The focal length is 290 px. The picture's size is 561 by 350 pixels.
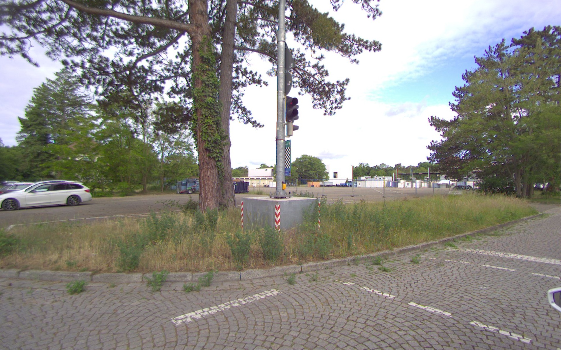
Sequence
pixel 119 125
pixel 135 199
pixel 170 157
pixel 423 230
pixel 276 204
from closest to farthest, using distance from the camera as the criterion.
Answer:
1. pixel 276 204
2. pixel 423 230
3. pixel 135 199
4. pixel 119 125
5. pixel 170 157

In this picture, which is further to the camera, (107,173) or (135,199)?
(107,173)

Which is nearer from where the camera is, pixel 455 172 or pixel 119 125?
pixel 119 125

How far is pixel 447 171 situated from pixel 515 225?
2932cm

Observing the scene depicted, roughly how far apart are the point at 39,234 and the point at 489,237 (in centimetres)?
1184

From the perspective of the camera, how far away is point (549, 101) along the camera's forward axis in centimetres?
2353

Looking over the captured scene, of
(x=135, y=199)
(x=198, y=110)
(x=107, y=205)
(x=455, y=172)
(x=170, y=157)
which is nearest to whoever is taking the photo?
(x=198, y=110)

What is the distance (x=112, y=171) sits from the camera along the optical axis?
29.4 meters

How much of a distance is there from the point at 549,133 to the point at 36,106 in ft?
319

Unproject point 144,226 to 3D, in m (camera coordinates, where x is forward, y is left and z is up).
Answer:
(6.25, 3.00, -1.02)

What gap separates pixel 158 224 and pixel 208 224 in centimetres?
124

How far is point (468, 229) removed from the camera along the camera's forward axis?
9.54 m

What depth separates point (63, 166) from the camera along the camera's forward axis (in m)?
24.5

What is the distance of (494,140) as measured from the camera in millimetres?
29140

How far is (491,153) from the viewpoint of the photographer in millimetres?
27002

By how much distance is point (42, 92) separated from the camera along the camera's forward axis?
7197 centimetres

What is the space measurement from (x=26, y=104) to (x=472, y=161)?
98.4m

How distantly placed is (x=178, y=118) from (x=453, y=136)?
29888 mm

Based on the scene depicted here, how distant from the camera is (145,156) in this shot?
2764cm

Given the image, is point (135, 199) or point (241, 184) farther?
point (241, 184)

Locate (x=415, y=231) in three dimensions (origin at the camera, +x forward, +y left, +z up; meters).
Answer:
(7.89, -3.64, -1.44)

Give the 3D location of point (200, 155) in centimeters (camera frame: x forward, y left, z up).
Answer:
(904, 257, 67)

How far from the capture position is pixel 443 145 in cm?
3330
